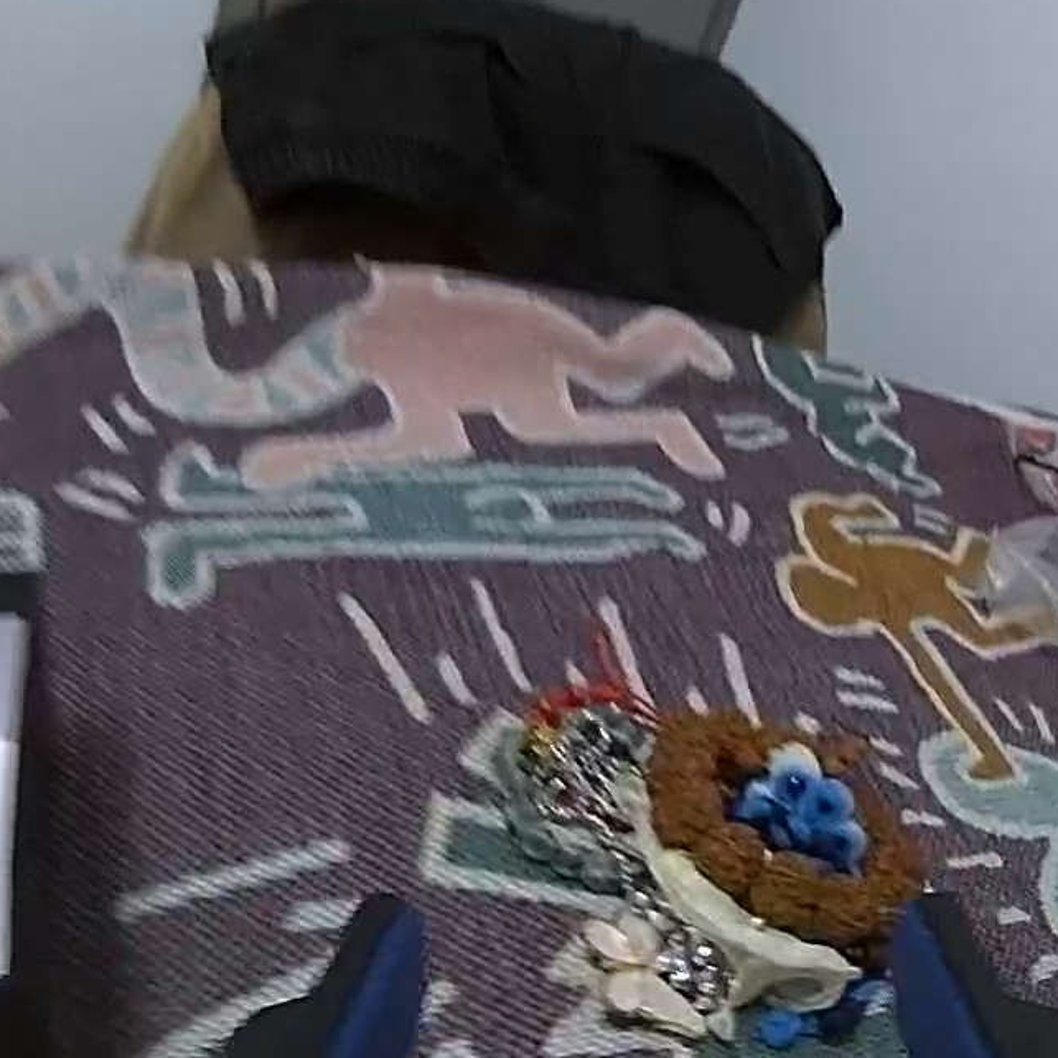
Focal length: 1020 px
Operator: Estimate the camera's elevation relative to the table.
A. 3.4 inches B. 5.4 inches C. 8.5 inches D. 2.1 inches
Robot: C.
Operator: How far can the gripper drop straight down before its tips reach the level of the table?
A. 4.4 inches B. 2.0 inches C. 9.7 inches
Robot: A.
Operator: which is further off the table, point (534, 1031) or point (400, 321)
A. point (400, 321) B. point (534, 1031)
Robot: A.
